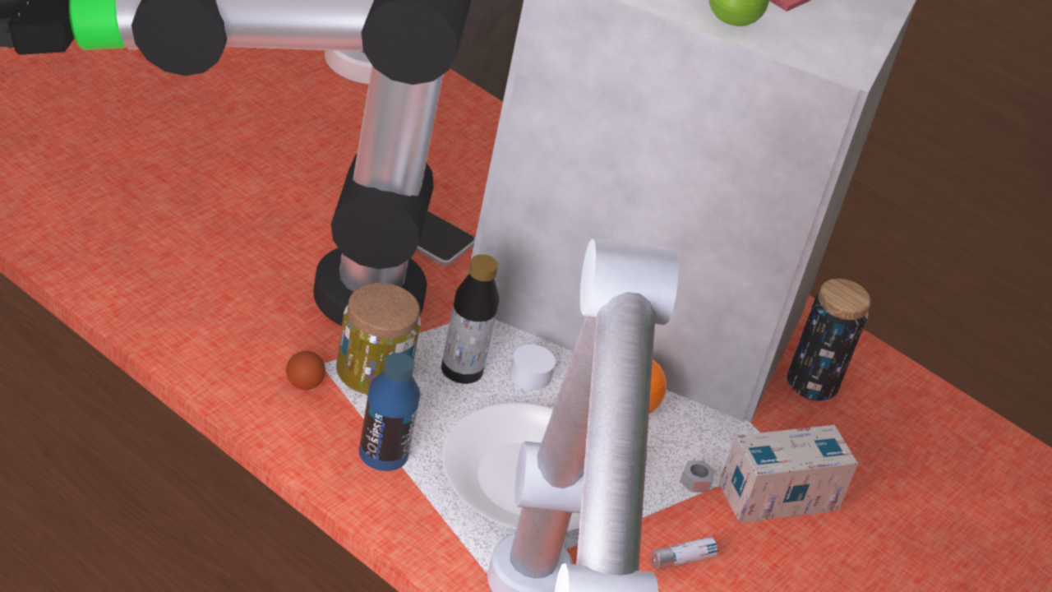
**How far from the camera would you say the nut at (695, 481) is?**
~1.95 meters

**Depth estimate for the cap at (532, 367), please.**
~2.03 meters

**Checking: how far is point (866, 22) from my camera right now?**
~1.89 meters

